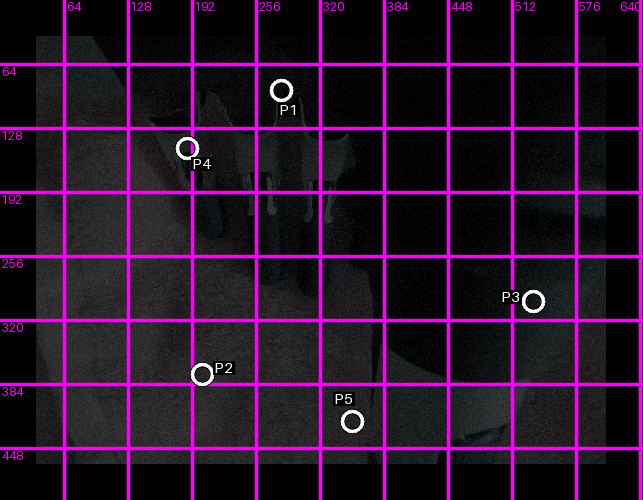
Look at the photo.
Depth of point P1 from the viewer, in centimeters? about 8.7 cm
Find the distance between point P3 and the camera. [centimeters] about 6.1 cm
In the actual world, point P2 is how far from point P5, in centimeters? about 7.1 cm
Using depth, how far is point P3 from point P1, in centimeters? about 7.0 cm
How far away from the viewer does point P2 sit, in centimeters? about 15.6 cm
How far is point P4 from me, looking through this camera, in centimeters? about 13.3 cm
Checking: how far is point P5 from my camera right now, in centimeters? about 16.5 cm
